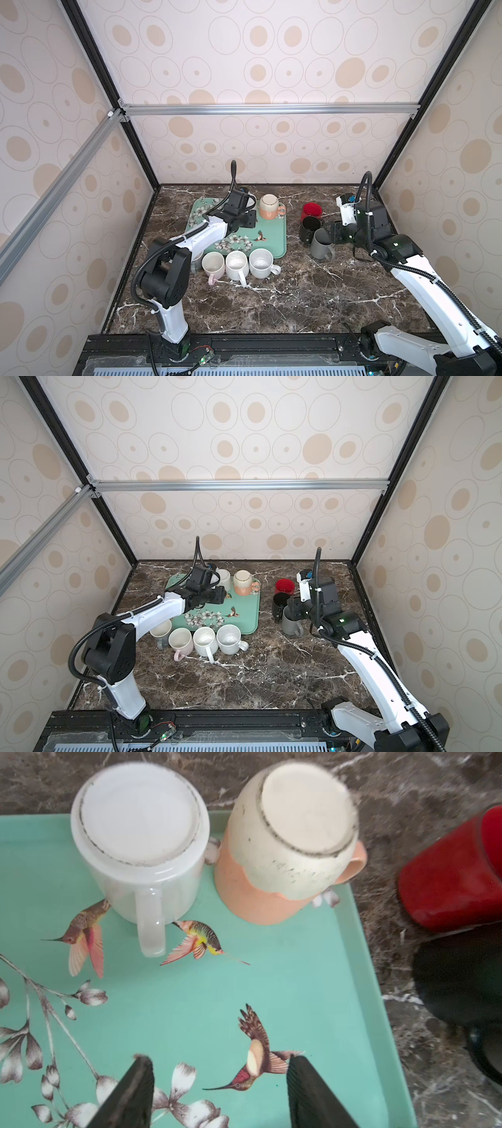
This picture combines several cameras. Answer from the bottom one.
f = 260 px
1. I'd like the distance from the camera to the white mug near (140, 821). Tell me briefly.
The camera sees the white mug near (140, 821) at a depth of 143 millimetres.
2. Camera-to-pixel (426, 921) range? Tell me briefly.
Pixel (426, 921) appears at a camera distance of 281 millimetres.
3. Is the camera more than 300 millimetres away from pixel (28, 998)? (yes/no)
no
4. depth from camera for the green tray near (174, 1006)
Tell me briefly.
The depth of the green tray near (174, 1006) is 203 millimetres.
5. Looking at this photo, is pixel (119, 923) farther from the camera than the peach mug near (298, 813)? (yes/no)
yes
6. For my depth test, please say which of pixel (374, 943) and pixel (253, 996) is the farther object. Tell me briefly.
Seen from the camera, of pixel (374, 943) and pixel (253, 996) the further one is pixel (374, 943).
